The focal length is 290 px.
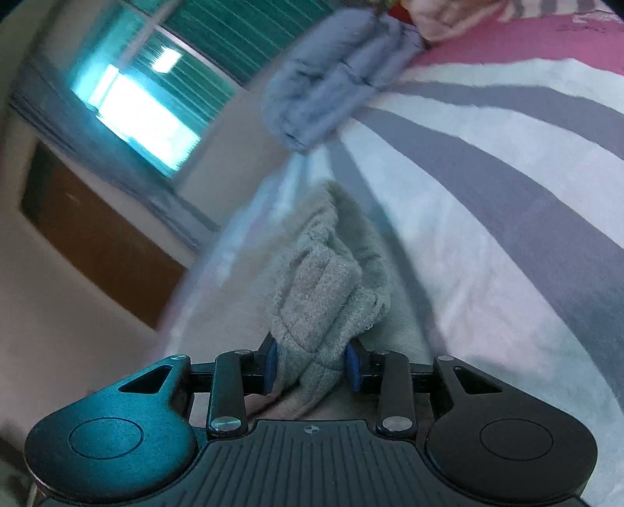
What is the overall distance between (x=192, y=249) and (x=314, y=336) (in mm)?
1692

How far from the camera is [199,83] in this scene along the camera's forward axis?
1379mm

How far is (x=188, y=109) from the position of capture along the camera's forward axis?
145.6 cm

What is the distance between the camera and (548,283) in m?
0.095

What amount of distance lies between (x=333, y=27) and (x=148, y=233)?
1661mm

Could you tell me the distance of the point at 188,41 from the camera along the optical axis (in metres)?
1.226

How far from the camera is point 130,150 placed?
4.805 ft

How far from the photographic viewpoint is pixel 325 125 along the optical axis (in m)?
0.727

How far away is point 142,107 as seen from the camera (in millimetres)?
1415

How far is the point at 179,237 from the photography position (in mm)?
1612

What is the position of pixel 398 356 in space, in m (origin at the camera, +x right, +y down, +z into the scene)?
(0.028, 0.029, 0.092)

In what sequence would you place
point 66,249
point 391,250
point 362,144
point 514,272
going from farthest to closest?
point 66,249
point 362,144
point 391,250
point 514,272

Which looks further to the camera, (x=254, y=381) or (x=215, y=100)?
(x=215, y=100)

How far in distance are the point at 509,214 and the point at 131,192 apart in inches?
73.23

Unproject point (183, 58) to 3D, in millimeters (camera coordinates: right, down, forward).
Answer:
(-781, -1259, 1284)

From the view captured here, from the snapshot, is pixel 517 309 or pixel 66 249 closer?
pixel 517 309

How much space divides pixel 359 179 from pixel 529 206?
23.2 centimetres

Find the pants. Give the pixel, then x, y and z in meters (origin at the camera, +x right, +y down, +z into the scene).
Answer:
(323,296), at (0.004, 0.012, 0.122)
